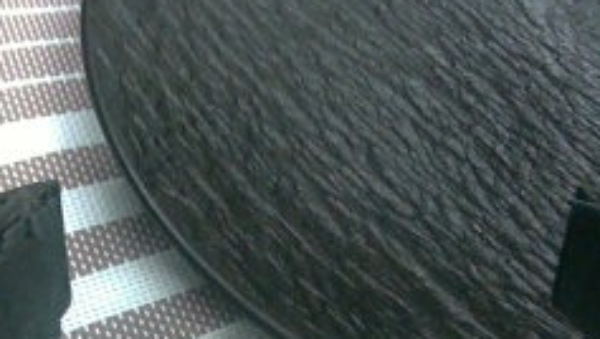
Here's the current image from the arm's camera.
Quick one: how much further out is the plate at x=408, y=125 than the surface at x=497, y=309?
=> 30 millimeters
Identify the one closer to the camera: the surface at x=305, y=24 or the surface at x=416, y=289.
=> The surface at x=416, y=289
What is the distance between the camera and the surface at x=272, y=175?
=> 139 millimeters
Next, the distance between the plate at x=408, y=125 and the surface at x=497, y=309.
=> 59 millimeters
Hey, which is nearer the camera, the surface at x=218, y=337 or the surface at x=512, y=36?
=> The surface at x=218, y=337
